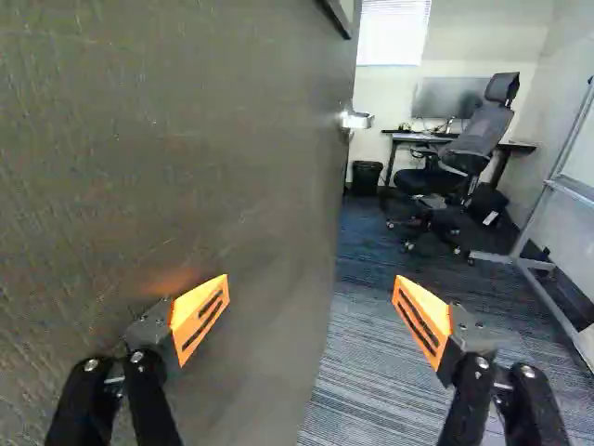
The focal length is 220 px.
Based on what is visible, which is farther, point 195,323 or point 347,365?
point 347,365

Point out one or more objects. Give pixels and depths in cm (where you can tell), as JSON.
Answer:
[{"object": "carpet", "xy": [363, 381], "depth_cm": 92.9}, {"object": "door", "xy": [232, 139]}]

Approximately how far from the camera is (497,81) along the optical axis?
1.458 metres

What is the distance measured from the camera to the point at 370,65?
7.808ft

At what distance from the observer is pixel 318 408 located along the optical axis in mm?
841

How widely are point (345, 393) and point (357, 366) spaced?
0.424 ft

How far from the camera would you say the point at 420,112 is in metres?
2.363

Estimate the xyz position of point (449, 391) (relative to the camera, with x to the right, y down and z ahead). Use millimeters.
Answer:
(592, 655, 893)

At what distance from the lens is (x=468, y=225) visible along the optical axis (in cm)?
217.8

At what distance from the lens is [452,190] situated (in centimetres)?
157.7

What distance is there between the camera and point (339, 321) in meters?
1.185

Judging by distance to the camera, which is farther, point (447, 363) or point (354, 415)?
point (354, 415)

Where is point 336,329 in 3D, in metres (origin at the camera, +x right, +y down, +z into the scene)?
(0.159, 0.503, 1.145)

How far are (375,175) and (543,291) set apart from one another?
6.176ft

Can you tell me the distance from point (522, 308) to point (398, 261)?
73.8cm

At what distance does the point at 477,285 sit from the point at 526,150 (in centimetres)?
156.1

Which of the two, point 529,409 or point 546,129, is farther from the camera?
point 546,129

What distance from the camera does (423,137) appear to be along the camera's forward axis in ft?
7.224
